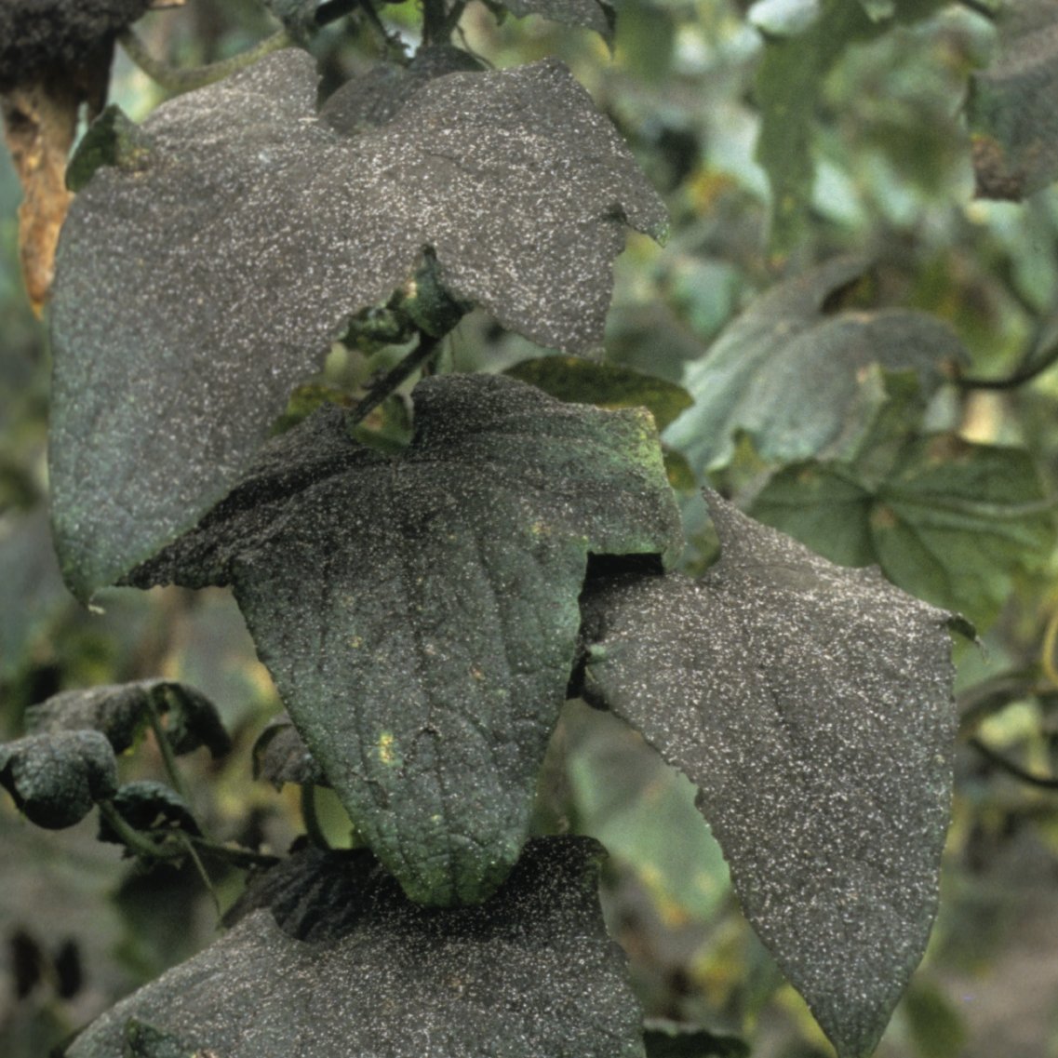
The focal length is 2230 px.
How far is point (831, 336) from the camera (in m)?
0.69
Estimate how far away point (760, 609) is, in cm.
44.0
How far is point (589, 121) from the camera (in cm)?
43.1
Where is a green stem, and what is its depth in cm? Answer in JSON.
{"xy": [198, 72], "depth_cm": 54.9}
